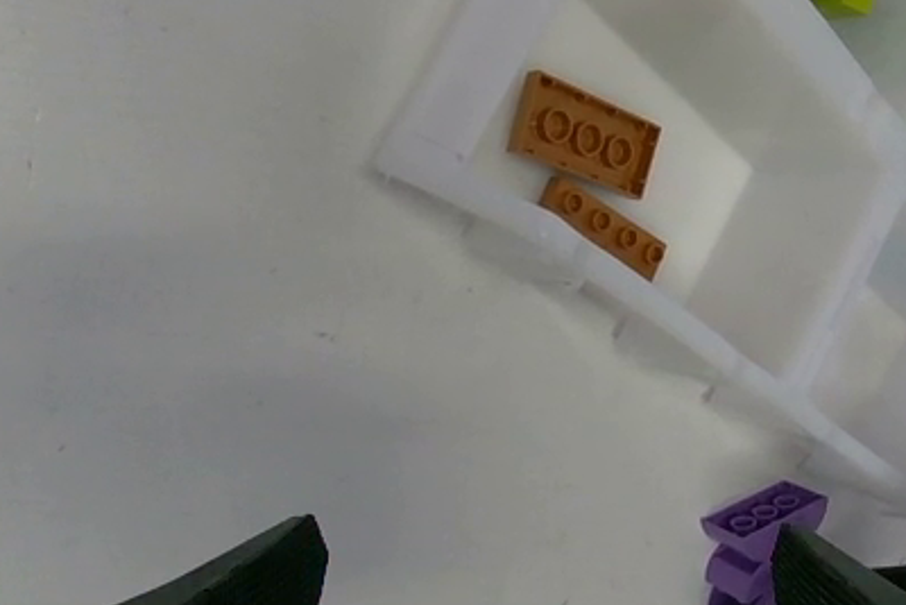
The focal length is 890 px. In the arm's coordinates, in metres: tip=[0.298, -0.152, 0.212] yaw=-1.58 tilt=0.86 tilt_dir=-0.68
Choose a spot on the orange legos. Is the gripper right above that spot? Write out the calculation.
Orange legos: at (583, 132)
Going straight down, the gripper lands at: (233, 360)
Offset right in the image ~ 0.139 m
Offset up in the image ~ 0.082 m
Image right, in the arm's axes = (cos(yaw), sin(yaw)) = (cos(-1.58), sin(-1.58)) = (-0.009, -1.000)
Image up, in the arm's axes = (-sin(yaw), cos(yaw)) = (1.000, -0.009)
Move = offset right * image right + offset up * image up = 0.139 * (-0.009, -1.000) + 0.082 * (1.000, -0.009) = (0.081, -0.140) m
New position = tip + move = (0.298, -0.152) + (0.081, -0.140) = (0.379, -0.292) m
Distance to move = sqrt(0.081**2 + (-0.140)**2) = 0.162 m
Lined up (within 0.02 m)? 0.162 >= 0.02, so no
